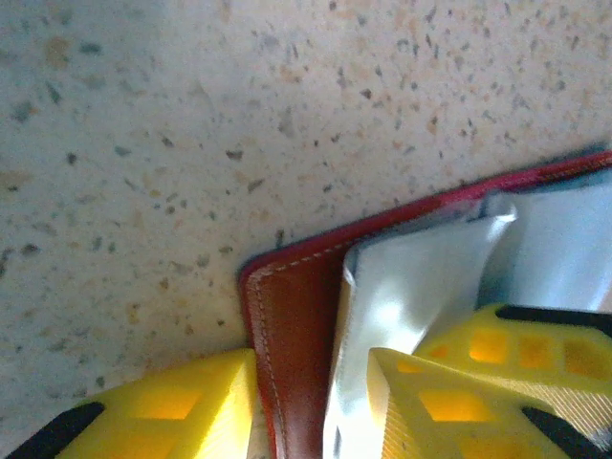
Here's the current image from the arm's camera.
What vertical offset, in the gripper frame, lies between the wallet @ (292,335) and the gripper's approach axis?

7 mm up

Give the horizontal offset in the image from the fingertips to the wallet @ (292,335).

5 mm left

Estimate depth: the wallet @ (292,335).
Options: 148 mm | 93 mm | 58 mm

93 mm

